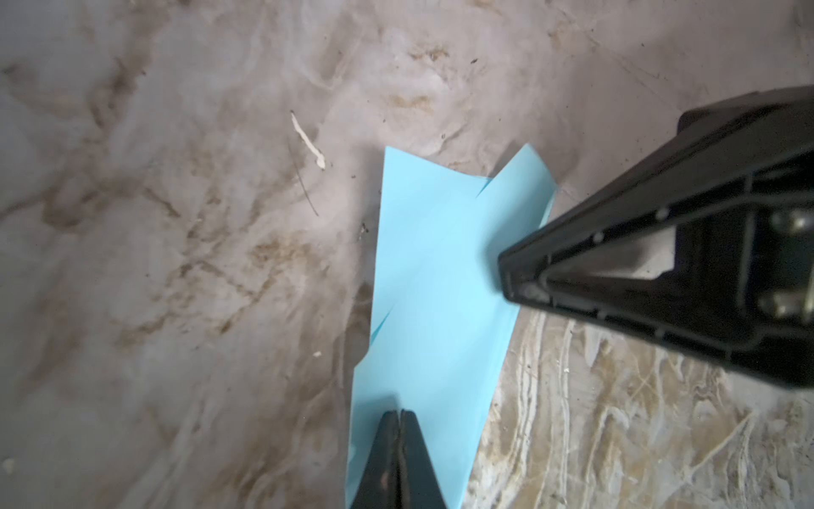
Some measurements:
Is the light blue paper located at (445,319) over to the right of my hand?
Answer: Yes
To bring the small white scrap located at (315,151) over to the light blue paper located at (445,319), does the robot need to move it down or up in the image?
Answer: Down
Moving left or right — which one takes the gripper away from the small white scrap?
Answer: Right
